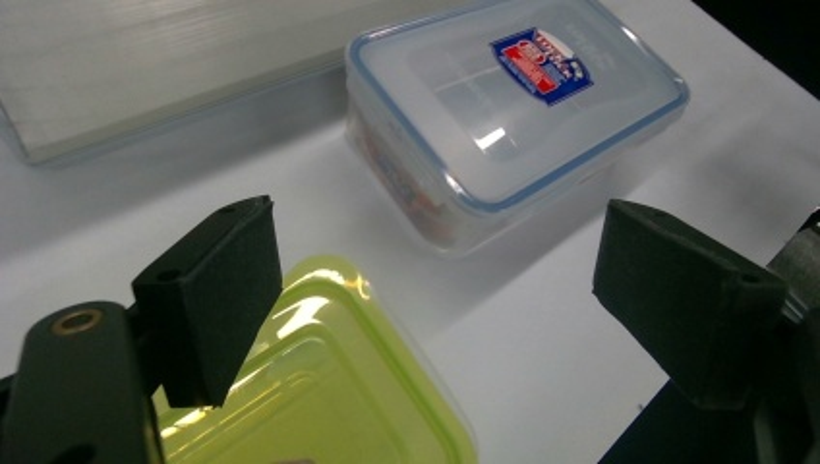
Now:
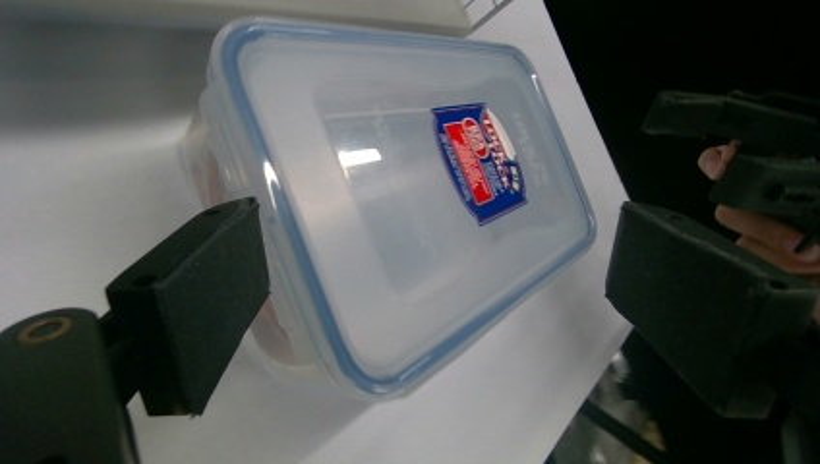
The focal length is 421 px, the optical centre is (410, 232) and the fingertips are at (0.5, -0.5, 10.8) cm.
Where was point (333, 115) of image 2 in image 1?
[423, 68]
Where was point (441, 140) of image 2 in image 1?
[502, 60]
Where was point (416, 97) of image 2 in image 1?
[477, 40]
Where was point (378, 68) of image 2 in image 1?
[445, 33]
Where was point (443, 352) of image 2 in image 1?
[545, 184]
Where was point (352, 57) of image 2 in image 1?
[426, 32]
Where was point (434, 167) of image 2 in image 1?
[502, 79]
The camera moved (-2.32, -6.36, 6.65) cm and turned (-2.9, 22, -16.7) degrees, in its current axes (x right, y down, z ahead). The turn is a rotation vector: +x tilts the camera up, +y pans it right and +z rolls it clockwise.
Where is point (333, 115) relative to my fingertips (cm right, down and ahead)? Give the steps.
In image 1: (423, 68)
Lens distortion: small
Corrected for the turn = (423, 68) rotated by (2.9, -22, 16.7) degrees = (311, 23)
Parallax in y = 23 - 115 = -92 px
Pixels from centre = 23 - 232 = -209 px
Depth = (focal length * move down - pixels from centre * move ahead) / parallax = (421 * (-6.36) - (-209) * 6.65) / (-92) = (-2677.56 - (-1389.85)) / (-92) = -1287.71 / (-92) = 14.0 cm
Right of the camera = (x - centre x) * depth / focal length = (333 - 410) * 14.0 / 421 = -2.6 cm
Down from the camera = (y - centre y) * depth / focal length = (115 - 232) * 14.0 / 421 = -3.9 cm
Offset = (right, down, depth) - fingertips = (-2.6, -3.9, 14.0) - (0.5, -0.5, 10.8) = (-3.1, -3.4, 3.2) cm
Between the fingers? no
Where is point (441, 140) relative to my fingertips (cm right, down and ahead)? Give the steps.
In image 1: (502, 60)
Lens distortion: small
Corrected for the turn = (502, 60) rotated by (2.9, -22, 16.7) degrees = (389, 51)
Parallax in y = 51 - 140 = -89 px
Pixels from centre = 51 - 232 = -181 px
Depth = (focal length * move down - pixels from centre * move ahead) / parallax = (421 * (-6.36) - (-181) * 6.65) / (-89) = (-2677.56 - (-1203.65)) / (-89) = -1473.91 / (-89) = 16.6 cm
Right of the camera = (x - centre x) * depth / focal length = (441 - 410) * 16.6 / 421 = 1.2 cm
Down from the camera = (y - centre y) * depth / focal length = (140 - 232) * 16.6 / 421 = -3.6 cm
Offset = (right, down, depth) - fingertips = (1.2, -3.6, 16.6) - (0.5, -0.5, 10.8) = (0.7, -3.1, 5.8) cm
Between the fingers? no
